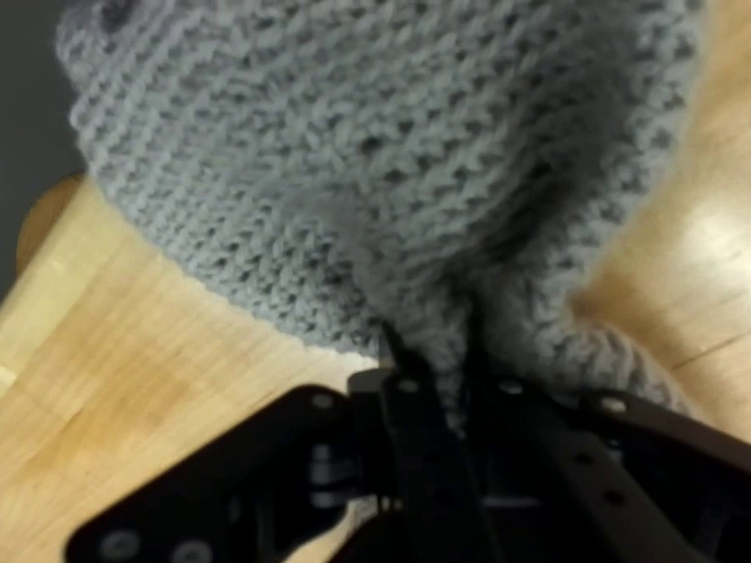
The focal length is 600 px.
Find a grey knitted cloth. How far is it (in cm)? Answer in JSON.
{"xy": [380, 157], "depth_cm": 14.2}
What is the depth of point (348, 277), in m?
0.159
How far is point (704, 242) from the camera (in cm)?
14.0
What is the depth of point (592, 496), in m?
0.087
